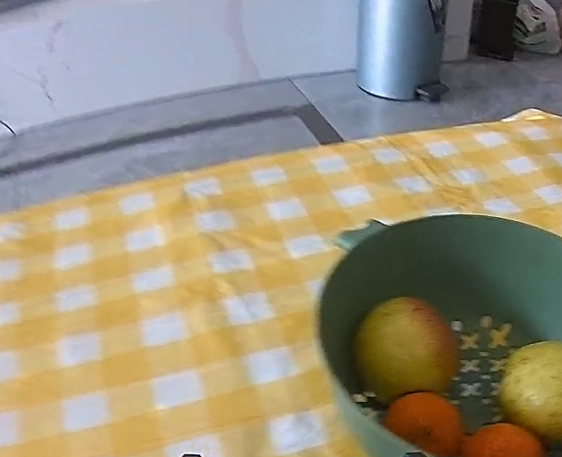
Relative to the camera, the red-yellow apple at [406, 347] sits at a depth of 333 mm.
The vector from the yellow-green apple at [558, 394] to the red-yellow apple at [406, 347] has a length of 89 mm.
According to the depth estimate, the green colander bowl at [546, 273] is 376 mm from the camera.
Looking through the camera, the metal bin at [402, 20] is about 1553 mm away.
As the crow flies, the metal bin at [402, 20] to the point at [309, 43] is 326 mm.
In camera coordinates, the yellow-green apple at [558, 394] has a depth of 297 mm.
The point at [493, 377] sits 379 mm from the camera.
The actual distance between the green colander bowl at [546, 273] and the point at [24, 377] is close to 362 mm.
